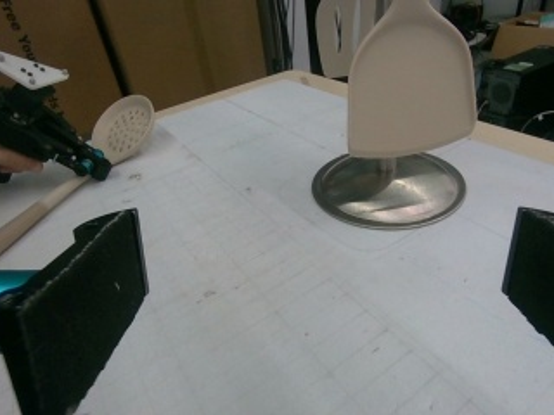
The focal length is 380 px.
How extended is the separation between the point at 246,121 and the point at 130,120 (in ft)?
0.543

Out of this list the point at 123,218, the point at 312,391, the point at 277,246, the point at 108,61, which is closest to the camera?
the point at 123,218

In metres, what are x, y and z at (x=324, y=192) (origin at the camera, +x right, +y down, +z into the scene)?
(0.047, -0.015, 0.373)

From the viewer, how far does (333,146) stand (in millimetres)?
461

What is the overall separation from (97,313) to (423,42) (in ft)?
0.873

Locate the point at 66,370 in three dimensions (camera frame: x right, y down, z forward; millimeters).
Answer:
(-34, 26, 61)

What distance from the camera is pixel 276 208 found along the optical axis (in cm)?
36.9

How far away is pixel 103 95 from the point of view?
1.807 m

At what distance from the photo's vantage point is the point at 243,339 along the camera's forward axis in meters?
0.250

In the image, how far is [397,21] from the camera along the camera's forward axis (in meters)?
0.250

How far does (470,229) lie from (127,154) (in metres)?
0.418

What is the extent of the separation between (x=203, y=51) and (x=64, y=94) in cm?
67.4

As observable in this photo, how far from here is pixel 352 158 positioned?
0.419 m

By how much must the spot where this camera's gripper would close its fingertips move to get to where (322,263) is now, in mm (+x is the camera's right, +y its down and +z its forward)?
(25, 38, 185)

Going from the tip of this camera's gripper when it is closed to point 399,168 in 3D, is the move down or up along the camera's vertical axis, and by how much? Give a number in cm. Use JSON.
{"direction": "up", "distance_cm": 4.6}

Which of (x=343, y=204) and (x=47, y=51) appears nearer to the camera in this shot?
(x=343, y=204)

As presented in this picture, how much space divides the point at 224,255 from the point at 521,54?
1.770 m

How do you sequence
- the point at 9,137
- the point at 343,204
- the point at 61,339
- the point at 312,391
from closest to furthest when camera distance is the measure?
the point at 61,339 < the point at 312,391 < the point at 343,204 < the point at 9,137

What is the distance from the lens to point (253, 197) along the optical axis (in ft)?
1.280

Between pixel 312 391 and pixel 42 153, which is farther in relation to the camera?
pixel 42 153

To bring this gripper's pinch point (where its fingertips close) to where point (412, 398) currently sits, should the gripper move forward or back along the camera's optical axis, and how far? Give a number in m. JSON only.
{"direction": "forward", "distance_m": 0.091}

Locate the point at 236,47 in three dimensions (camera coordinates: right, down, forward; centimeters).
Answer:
(-21.1, -83.6, 196.2)

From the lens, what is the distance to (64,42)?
5.381 feet

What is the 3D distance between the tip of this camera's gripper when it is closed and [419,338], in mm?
161

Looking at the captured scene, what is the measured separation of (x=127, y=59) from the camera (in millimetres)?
1718

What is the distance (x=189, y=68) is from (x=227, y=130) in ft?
4.922
